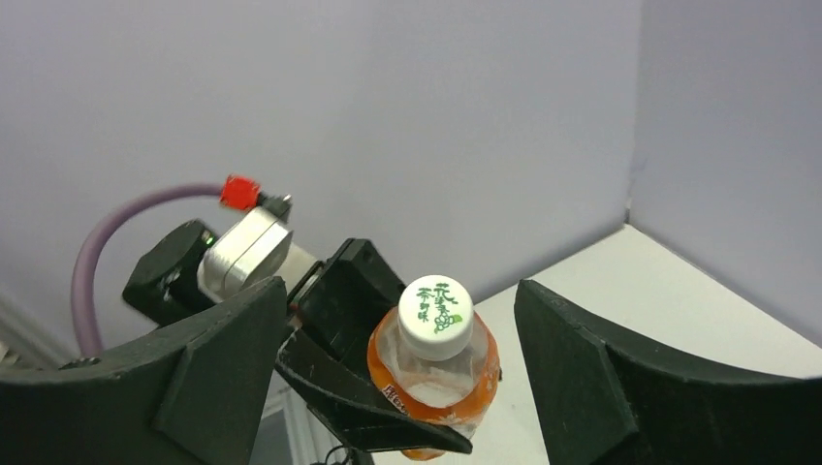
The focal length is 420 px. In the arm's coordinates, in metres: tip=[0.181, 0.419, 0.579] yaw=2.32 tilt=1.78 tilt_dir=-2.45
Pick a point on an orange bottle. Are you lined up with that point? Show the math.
Orange bottle: at (432, 344)
Where the gripper would land if lowered straight down: (417, 333)
Offset right in the image: about 0.005 m
Offset up in the image: about -0.005 m
Image right, in the arm's axes = (cos(yaw), sin(yaw)) = (cos(2.32), sin(2.32)) = (-0.681, 0.732)
Image up, in the arm's axes = (-sin(yaw), cos(yaw)) = (-0.732, -0.681)
Move = offset right * image right + offset up * image up = 0.005 * (-0.681, 0.732) + (-0.005) * (-0.732, -0.681) = (0.000, 0.007) m
Goal = tip + move = (0.181, 0.419) + (0.000, 0.007) = (0.181, 0.426) m
Length of the move = sqrt(0.000^2 + 0.007^2) = 0.007 m
Lined up (within 0.02 m)? 0.007 < 0.02, so yes
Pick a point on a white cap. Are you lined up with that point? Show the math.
White cap: at (435, 300)
Where the gripper would land if lowered straight down: (417, 333)
Offset right in the image: about 0.009 m
Offset up in the image: about 0.010 m
Image right, in the arm's axes = (cos(yaw), sin(yaw)) = (cos(2.32), sin(2.32)) = (-0.681, 0.732)
Image up, in the arm's axes = (-sin(yaw), cos(yaw)) = (-0.732, -0.681)
Move = offset right * image right + offset up * image up = 0.009 * (-0.681, 0.732) + 0.010 * (-0.732, -0.681) = (-0.013, 0.000) m
Goal = tip + move = (0.181, 0.419) + (-0.013, 0.000) = (0.168, 0.419) m
Length of the move = sqrt((-0.013)^2 + 0.000^2) = 0.013 m
Lined up (within 0.02 m)? 0.013 < 0.02, so yes
